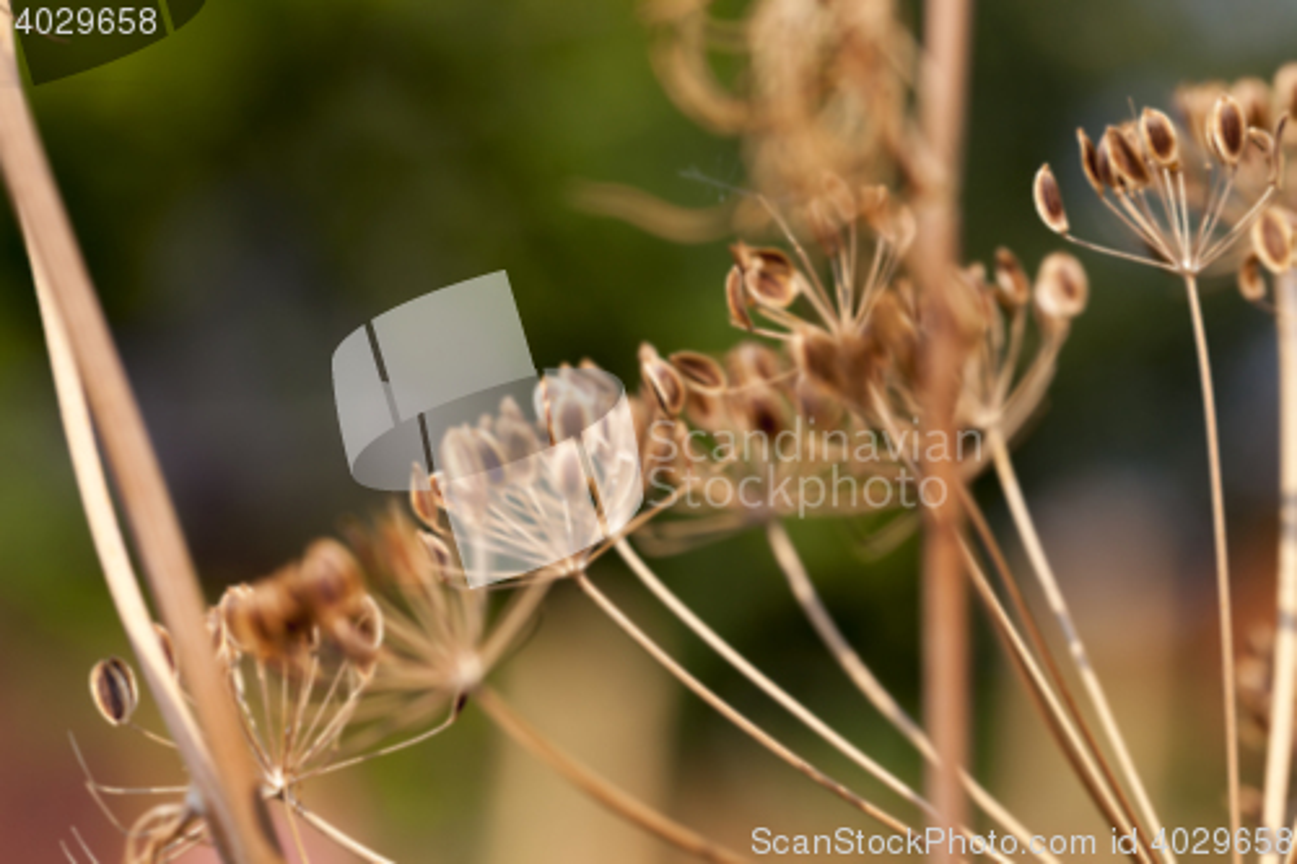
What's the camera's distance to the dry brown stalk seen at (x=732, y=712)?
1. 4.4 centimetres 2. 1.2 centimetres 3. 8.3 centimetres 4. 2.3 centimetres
3.
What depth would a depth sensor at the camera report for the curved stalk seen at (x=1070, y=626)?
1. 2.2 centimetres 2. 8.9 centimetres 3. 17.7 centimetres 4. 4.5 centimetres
2.
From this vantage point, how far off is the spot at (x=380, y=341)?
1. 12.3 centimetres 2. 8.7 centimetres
2.
